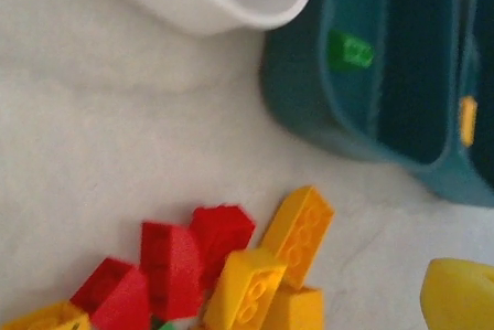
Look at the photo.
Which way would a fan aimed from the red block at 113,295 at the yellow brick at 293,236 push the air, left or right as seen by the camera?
right

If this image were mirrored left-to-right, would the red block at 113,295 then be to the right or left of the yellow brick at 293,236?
right

